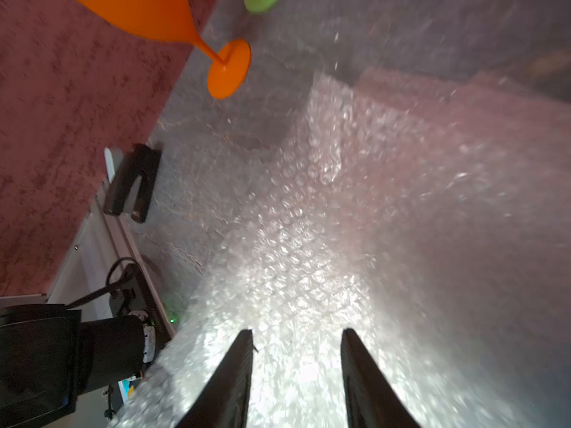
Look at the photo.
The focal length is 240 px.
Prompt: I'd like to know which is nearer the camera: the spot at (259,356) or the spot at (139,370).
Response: the spot at (259,356)

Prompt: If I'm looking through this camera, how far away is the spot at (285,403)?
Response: around 19.3 cm

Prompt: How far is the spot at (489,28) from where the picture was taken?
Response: around 15.8 cm

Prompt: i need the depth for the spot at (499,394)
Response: around 12.1 cm

